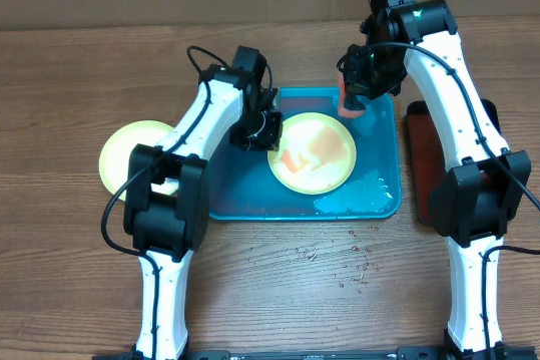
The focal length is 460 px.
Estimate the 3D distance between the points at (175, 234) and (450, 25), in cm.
43.8
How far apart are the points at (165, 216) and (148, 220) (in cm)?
2.2
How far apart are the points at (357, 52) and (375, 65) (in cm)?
6.0
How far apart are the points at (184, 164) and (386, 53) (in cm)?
33.0
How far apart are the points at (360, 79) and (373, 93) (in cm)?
4.3
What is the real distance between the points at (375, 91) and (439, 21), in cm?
20.9
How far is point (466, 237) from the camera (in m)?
0.580
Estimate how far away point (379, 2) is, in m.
0.687
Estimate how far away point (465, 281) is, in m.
0.619
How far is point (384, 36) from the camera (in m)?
0.628
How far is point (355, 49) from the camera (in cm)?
76.9
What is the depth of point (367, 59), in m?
0.743
